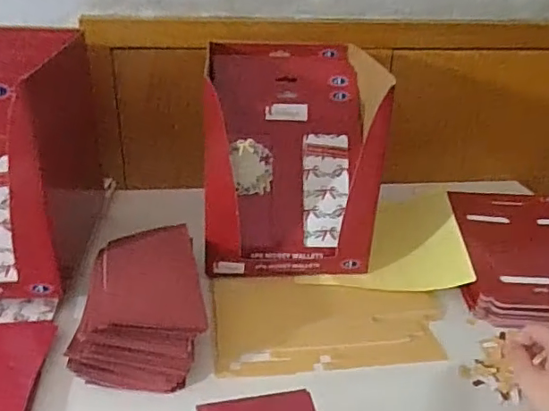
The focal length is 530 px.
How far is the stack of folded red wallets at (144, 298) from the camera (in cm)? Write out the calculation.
Endpoints: (158, 227), (158, 392)
Actual size ≈ 17.4 cm
Apparent size = 392 - 227 = 165 px
Distance = focal length * actual size / apparent size = 530 * 17.4 / 165 = 55.9 cm
